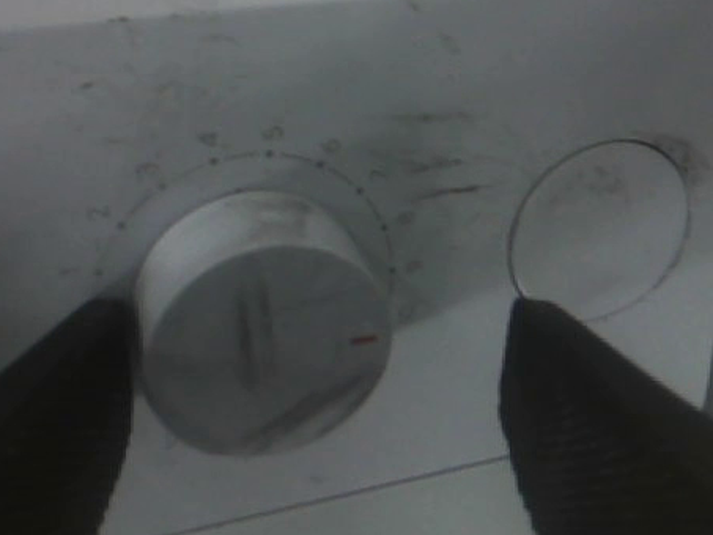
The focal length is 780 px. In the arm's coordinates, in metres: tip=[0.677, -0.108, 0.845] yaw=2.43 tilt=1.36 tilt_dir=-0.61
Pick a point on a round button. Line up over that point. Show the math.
Round button: pixel (594, 225)
Going straight down, the gripper lands at: (311, 361)
Error right in the image ≈ -0.012 m (measured in the arm's xy plane; from this camera angle, the point appears right of the landing spot)
Error up in the image ≈ 0.011 m
Image right, in the arm's axes = (cos(yaw), sin(yaw)) = (cos(2.43), sin(2.43)) = (-0.757, 0.653)
Image up, in the arm's axes = (-sin(yaw), cos(yaw)) = (-0.653, -0.757)
Move = error right × image right + error up × image up = -0.012 × (-0.757, 0.653) + 0.011 × (-0.653, -0.757) = (0.002, -0.016) m
Target = tip + move = (0.677, -0.108) + (0.002, -0.016) = (0.679, -0.124) m
Distance to move = √(0.002² + (-0.016)²) = 0.016 m
Lined up before the move (within 0.02 m)? 0.016 < 0.02, so yes
